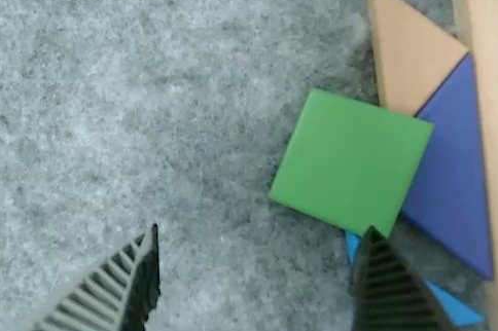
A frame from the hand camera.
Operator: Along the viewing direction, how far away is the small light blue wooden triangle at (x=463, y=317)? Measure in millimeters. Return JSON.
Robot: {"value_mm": 134}
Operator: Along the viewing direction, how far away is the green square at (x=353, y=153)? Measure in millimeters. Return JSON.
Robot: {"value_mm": 129}
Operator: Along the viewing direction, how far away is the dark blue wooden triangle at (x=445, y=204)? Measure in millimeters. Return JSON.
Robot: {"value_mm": 134}
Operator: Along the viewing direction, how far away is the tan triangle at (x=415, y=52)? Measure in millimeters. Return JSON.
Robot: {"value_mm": 135}
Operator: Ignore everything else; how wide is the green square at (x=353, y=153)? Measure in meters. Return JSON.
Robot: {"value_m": 0.034}
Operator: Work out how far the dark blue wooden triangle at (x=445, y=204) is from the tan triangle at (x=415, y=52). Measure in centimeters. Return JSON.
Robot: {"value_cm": 4.4}
